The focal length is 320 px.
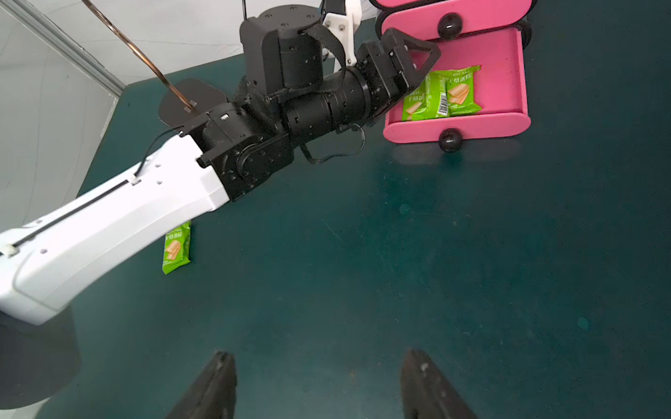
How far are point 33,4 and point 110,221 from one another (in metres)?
0.750

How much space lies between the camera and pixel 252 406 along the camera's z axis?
39.3 cm

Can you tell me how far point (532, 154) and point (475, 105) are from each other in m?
0.091

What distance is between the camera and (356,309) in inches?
15.99

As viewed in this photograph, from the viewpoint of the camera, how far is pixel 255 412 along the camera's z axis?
38.9 cm

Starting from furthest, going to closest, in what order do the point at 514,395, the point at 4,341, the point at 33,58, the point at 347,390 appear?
the point at 33,58 > the point at 347,390 > the point at 514,395 > the point at 4,341

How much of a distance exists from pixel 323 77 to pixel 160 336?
1.391 ft

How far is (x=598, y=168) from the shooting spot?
39.6 centimetres

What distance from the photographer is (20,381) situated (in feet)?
0.743

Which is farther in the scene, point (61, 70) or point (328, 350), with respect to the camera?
point (61, 70)

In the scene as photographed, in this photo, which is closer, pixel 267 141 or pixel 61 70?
pixel 267 141

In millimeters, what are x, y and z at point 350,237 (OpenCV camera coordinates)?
(20, 34, 446)

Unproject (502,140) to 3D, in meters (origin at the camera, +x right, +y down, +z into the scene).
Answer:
(0.219, -0.088, 0.442)

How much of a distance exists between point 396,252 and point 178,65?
691 millimetres

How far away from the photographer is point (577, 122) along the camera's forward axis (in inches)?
16.69

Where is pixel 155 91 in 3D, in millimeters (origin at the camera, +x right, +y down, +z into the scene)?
(-453, -279, 746)

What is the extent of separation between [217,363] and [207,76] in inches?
29.41

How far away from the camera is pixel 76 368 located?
0.844ft

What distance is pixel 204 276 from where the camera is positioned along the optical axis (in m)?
0.487

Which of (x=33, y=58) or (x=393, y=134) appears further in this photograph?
(x=33, y=58)

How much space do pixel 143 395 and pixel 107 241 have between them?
314 millimetres

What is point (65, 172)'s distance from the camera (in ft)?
2.318

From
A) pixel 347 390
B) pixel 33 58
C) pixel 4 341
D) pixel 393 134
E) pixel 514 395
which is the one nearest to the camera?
pixel 4 341
